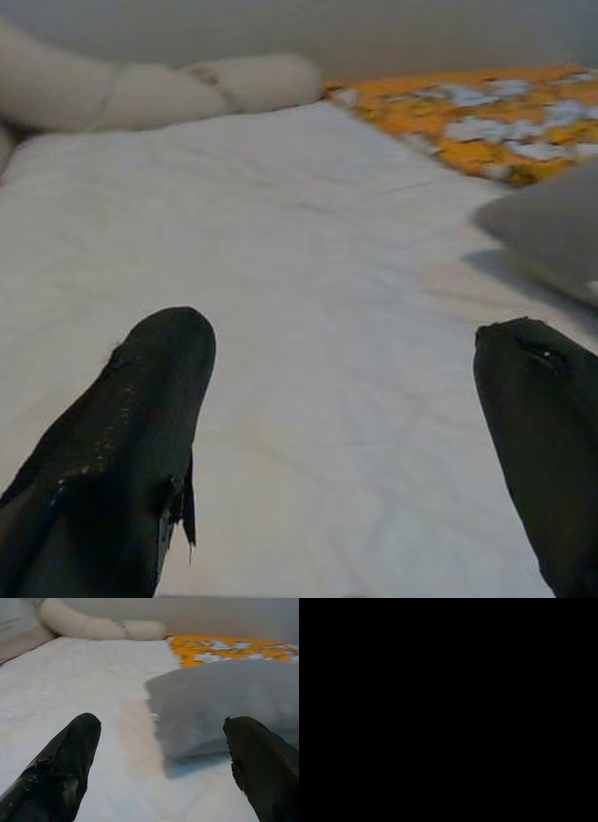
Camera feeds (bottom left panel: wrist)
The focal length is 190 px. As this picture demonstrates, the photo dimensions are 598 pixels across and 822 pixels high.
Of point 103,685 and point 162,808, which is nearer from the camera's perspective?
point 162,808

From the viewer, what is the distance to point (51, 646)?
924mm

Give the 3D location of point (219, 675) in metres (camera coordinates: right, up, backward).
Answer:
(0.135, 0.063, -0.360)

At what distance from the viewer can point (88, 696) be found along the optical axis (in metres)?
0.540

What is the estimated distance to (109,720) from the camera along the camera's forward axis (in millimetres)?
446

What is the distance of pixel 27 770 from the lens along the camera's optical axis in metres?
0.059

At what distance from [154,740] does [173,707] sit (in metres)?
0.102

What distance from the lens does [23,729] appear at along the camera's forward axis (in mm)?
403

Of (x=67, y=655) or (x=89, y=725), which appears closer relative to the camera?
(x=89, y=725)

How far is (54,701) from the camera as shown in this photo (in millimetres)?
509

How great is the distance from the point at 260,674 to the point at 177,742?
215 mm

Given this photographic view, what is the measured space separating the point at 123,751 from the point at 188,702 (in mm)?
153

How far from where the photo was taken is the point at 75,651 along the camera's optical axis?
0.878m

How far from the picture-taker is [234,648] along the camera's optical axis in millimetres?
1010

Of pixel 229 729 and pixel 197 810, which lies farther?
pixel 197 810

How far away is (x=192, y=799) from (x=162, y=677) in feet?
0.833

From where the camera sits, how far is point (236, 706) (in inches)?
11.90

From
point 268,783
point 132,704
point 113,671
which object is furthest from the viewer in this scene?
point 113,671

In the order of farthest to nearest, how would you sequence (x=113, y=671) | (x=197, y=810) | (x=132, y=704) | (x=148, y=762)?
(x=113, y=671)
(x=132, y=704)
(x=148, y=762)
(x=197, y=810)

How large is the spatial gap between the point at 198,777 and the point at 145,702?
256 millimetres

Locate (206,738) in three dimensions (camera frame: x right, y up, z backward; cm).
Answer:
(8.9, -4.5, -29.3)

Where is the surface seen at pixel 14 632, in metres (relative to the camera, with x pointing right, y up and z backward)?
(-0.587, 0.337, -0.844)

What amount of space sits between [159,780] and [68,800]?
0.869 feet
